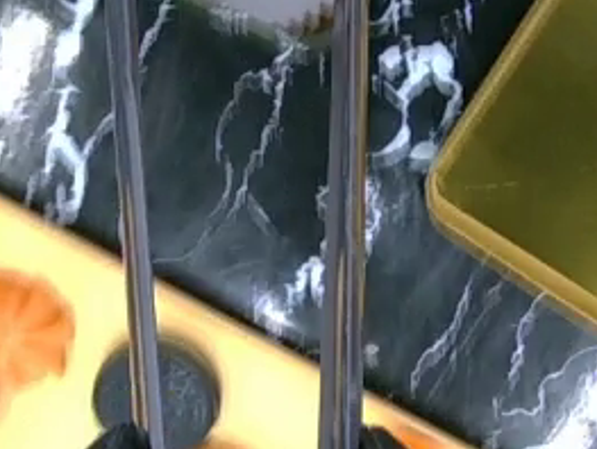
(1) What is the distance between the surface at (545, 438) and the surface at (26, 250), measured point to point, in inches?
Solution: 8.1 in.
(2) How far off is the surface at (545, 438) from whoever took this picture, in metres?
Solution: 0.335 m.
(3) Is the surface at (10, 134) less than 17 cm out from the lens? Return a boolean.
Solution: False
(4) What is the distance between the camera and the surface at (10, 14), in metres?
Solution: 0.307 m.
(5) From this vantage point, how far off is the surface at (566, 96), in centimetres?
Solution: 31.2 cm.
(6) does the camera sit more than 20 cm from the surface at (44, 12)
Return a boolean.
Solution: True
